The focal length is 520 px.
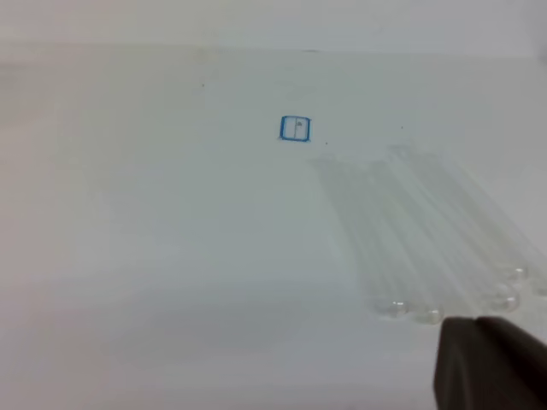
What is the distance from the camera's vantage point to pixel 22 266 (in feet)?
0.84

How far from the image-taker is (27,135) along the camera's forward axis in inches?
13.72

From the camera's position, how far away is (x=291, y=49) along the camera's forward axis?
0.47 m

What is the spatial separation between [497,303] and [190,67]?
1.027 ft

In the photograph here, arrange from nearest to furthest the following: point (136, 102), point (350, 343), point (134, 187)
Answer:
1. point (350, 343)
2. point (134, 187)
3. point (136, 102)

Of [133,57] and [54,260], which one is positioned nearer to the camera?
[54,260]

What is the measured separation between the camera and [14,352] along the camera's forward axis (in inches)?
8.47

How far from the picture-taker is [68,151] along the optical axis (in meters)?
0.34

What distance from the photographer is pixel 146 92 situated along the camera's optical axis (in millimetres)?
405

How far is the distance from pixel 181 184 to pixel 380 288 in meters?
0.13

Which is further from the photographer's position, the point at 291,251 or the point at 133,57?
the point at 133,57

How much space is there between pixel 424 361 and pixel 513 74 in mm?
327

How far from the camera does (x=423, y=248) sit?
0.27m

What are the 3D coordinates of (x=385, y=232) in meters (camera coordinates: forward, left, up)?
(0.280, -0.066, -0.007)

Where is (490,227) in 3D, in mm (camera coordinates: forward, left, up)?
(287, -124, -4)

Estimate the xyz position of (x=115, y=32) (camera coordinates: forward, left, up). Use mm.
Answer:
(458, 130, 164)

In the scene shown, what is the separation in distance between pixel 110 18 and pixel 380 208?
30.2 centimetres

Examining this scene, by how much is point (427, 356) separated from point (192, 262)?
11.7 cm

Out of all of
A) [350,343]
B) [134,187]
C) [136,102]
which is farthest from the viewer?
[136,102]

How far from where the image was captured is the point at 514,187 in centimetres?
31.6

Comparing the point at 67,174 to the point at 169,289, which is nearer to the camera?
the point at 169,289

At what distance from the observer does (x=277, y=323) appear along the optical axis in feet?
0.75

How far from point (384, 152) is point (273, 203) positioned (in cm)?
9.4
